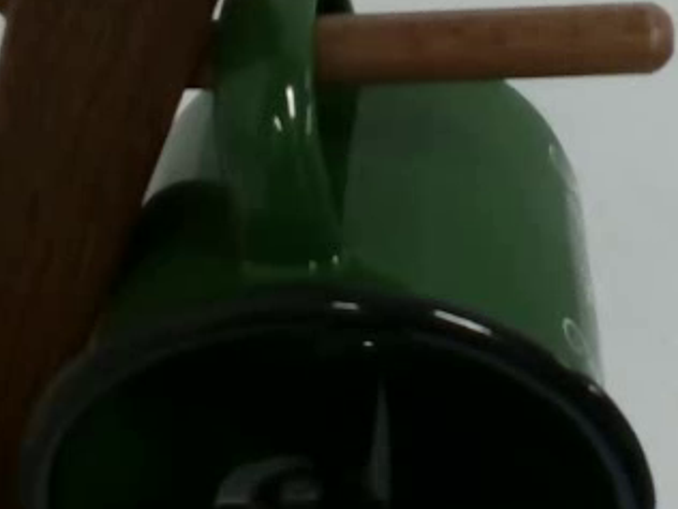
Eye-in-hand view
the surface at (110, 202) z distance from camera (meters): 0.19
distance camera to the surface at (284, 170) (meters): 0.15
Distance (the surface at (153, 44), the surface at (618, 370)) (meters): 0.22
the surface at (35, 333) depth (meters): 0.21
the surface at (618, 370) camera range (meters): 0.36
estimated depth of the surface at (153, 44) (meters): 0.17
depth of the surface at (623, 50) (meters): 0.16
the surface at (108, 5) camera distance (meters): 0.16
